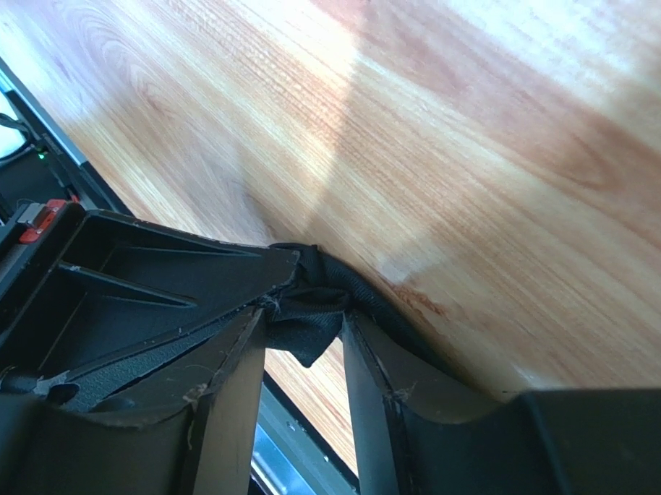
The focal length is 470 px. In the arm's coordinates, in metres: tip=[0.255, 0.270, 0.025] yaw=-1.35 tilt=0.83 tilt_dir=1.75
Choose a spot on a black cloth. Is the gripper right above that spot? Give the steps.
Black cloth: pixel (330, 291)
Spot straight below the gripper: (302, 312)
Offset right in the image ≈ 0.003 m
Offset up in the image ≈ 0.006 m
Image right, in the arm's axes = (cos(yaw), sin(yaw)) = (cos(-1.35), sin(-1.35)) = (0.219, -0.976)
Image up, in the arm's axes = (-sin(yaw), cos(yaw)) = (0.976, 0.219)
Move = offset right × image right + offset up × image up = 0.003 × (0.219, -0.976) + 0.006 × (0.976, 0.219) = (0.007, -0.002) m
Goal = tip + move = (0.255, 0.270) + (0.007, -0.002) = (0.262, 0.268) m
Length of the move = √(0.007² + (-0.002)²) = 0.007 m
Lined up (within 0.02 m)? 0.007 < 0.02, so yes
